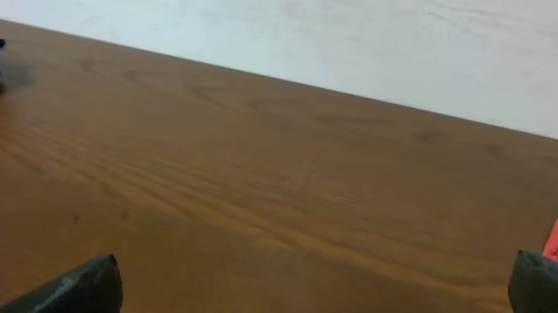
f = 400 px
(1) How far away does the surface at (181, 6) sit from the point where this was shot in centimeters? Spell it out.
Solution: Sixty-four centimetres
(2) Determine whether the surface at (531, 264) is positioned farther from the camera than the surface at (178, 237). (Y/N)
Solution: N
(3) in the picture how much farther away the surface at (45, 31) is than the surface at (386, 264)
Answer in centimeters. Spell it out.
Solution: Forty-three centimetres
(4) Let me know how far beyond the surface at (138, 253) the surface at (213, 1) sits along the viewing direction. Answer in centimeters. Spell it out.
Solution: Thirty centimetres
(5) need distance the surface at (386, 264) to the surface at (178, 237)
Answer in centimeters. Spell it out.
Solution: Seventeen centimetres
